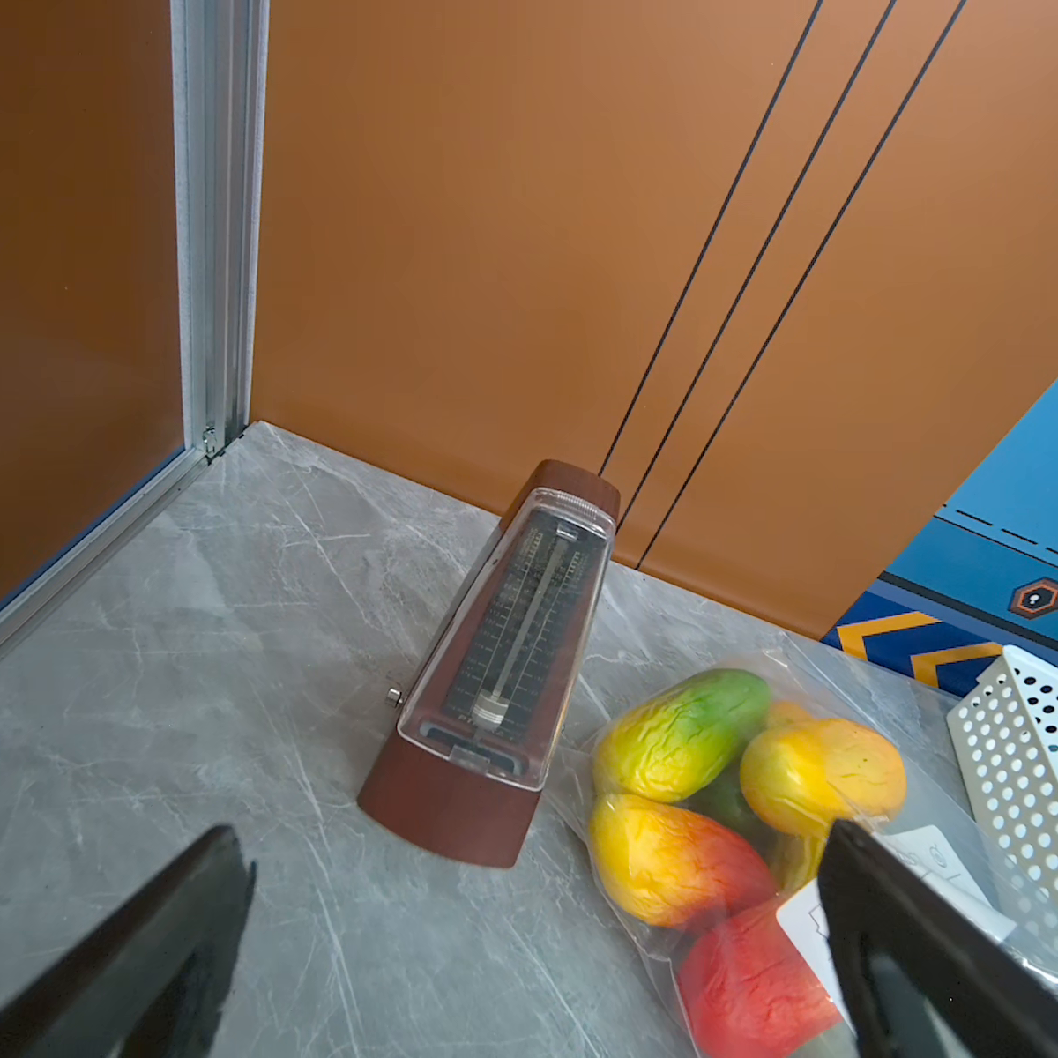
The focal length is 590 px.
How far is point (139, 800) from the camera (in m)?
0.289
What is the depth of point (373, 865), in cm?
30.3
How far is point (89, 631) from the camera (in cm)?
34.1
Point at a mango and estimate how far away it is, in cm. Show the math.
Position in the image: (669, 747)
Edge pixels: (599, 792), (767, 686)
Apparent size = sqrt((767 - 599)^2 + (792 - 686)^2) = 199 px
True size: about 12.2 cm
Depth = focal length * true size / apparent size = 590 * 12.2 / 199 = 36.2 cm
